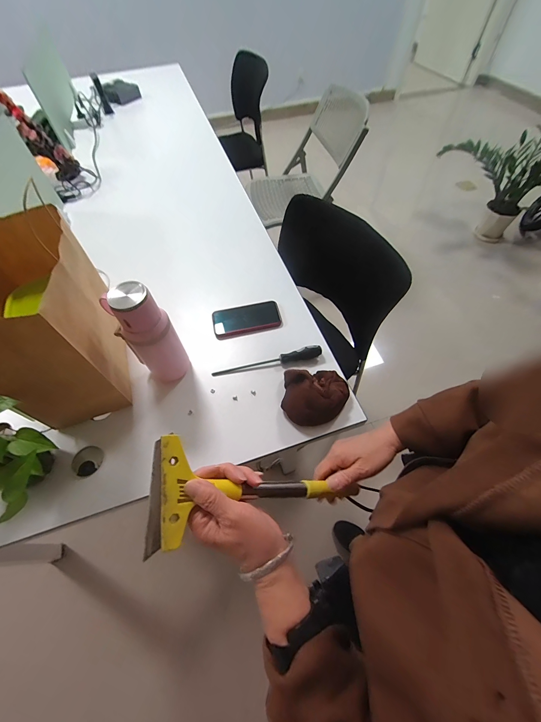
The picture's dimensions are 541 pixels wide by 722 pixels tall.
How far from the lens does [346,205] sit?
2.256m

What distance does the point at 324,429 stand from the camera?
1.787 feet

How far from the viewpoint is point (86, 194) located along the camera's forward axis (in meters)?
1.012

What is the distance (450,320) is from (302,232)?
1.423 metres

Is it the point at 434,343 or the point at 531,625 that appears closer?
the point at 531,625

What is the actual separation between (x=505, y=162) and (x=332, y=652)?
2.201 meters

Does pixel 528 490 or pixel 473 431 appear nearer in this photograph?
pixel 528 490

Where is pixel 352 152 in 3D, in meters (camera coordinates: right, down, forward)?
(0.335, -0.853, 1.186)

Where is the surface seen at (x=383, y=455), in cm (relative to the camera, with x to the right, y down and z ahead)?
(14.7, 12.4, 37.9)

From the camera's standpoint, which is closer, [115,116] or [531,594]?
[531,594]

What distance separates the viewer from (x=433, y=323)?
1.848 m

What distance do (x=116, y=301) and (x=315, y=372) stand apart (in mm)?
382

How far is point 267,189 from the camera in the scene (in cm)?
147.6

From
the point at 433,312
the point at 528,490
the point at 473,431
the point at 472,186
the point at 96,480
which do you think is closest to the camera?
the point at 528,490

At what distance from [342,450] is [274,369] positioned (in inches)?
10.28

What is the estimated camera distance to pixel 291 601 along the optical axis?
0.258 m

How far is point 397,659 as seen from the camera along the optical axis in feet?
0.628

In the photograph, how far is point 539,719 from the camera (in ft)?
0.391

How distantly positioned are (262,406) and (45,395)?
0.373m

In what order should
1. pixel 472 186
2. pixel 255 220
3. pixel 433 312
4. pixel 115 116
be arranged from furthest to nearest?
1. pixel 472 186
2. pixel 433 312
3. pixel 115 116
4. pixel 255 220

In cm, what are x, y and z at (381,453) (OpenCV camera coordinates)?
(14.6, 12.2, 38.0)

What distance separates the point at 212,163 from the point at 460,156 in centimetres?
133.7

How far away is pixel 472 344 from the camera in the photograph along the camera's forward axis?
1.857m
